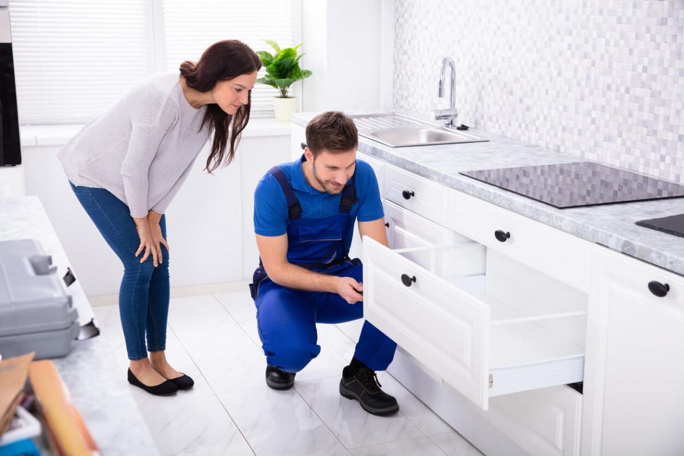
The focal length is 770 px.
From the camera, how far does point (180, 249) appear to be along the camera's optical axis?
3.65 meters

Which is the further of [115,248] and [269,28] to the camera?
[269,28]

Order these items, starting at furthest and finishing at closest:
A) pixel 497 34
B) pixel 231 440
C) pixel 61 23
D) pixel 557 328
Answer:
pixel 61 23, pixel 497 34, pixel 231 440, pixel 557 328

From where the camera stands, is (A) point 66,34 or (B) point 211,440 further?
(A) point 66,34

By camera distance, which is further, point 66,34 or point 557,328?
point 66,34

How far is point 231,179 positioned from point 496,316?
1833 mm

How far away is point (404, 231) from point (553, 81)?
0.70 meters

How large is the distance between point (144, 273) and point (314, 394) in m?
0.71

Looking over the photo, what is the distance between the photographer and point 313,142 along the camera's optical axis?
2.24 m

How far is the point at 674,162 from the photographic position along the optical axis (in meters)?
2.08

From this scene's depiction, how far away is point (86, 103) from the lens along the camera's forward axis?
365cm

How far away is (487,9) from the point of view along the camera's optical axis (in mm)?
2881

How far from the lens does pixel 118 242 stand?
2.45 meters

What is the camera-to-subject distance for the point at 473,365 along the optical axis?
5.35 ft

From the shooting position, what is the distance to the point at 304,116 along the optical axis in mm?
3230

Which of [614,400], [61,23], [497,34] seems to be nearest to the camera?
[614,400]

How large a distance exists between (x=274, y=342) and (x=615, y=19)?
139 centimetres

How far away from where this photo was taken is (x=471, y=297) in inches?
62.7

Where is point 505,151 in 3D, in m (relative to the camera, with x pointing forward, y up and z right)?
(2.57, 0.25, 0.54)

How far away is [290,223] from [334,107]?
144 cm

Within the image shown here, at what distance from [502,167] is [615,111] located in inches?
14.5

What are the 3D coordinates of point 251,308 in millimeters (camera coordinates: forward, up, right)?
(3537, -369, -415)

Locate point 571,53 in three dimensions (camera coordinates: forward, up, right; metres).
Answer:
(2.45, 0.55, 0.73)
